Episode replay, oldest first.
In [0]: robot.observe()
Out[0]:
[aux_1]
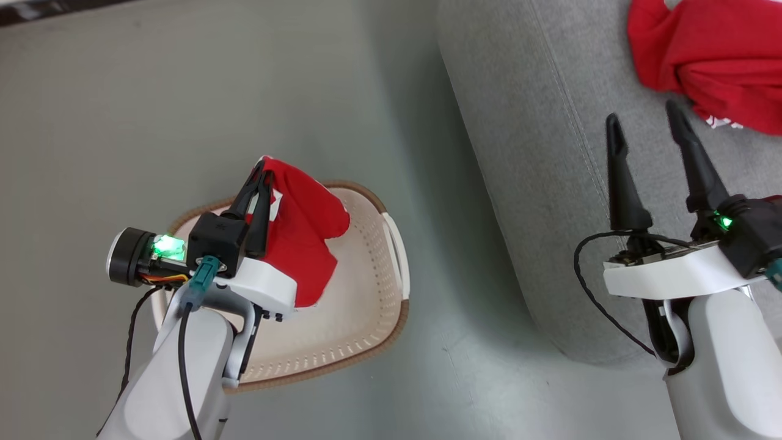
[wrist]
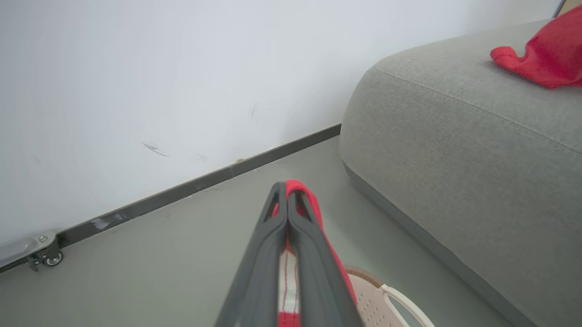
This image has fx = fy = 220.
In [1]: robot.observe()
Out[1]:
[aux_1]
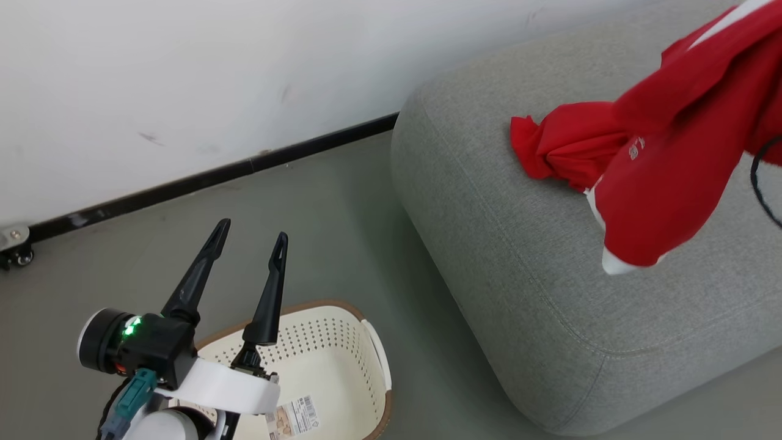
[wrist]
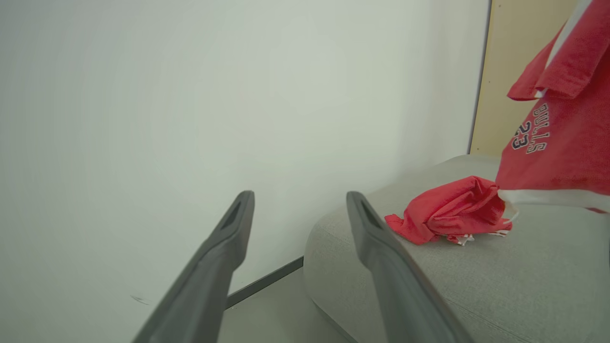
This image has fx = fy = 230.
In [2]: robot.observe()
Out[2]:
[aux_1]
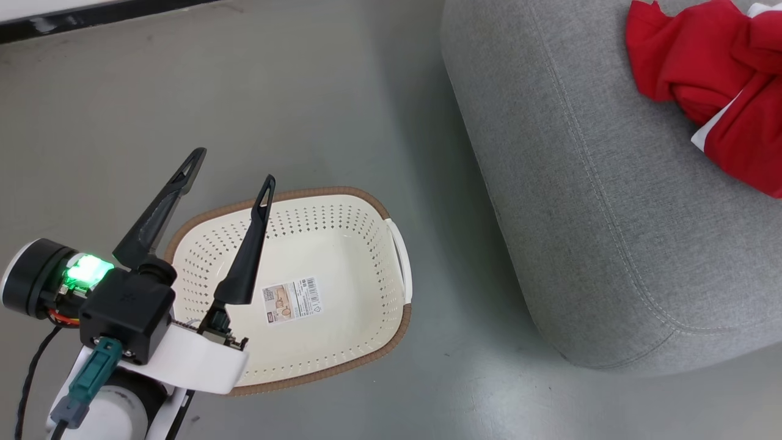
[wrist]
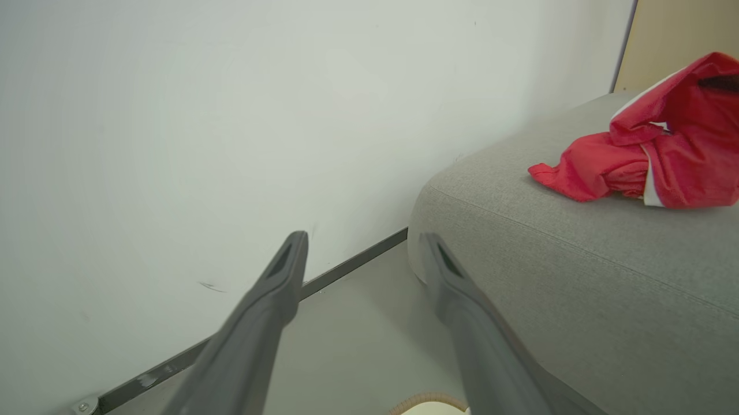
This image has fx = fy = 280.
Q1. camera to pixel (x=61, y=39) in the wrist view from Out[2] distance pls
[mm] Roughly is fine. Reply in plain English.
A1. Around 378mm.

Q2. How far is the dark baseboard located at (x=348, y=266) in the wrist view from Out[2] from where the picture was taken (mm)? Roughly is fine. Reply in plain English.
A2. Roughly 870mm from the viewpoint.

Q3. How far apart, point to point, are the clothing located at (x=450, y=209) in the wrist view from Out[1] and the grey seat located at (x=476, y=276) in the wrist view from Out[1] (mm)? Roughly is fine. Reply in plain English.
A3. I'd say 121mm.

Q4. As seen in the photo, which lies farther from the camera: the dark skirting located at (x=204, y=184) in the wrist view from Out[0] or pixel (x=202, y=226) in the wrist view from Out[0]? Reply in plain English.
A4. The dark skirting located at (x=204, y=184) in the wrist view from Out[0] is the farther one.

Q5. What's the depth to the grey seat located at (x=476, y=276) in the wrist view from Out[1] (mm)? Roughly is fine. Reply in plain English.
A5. Around 397mm.

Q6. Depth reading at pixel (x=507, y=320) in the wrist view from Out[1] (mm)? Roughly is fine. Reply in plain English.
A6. It's 331mm away.

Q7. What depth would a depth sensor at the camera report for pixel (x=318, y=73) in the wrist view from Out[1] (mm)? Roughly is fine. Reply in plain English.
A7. About 847mm from the camera.

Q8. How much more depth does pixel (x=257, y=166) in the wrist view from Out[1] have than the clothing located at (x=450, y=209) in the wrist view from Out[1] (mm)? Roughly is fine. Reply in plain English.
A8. 324mm more distance.

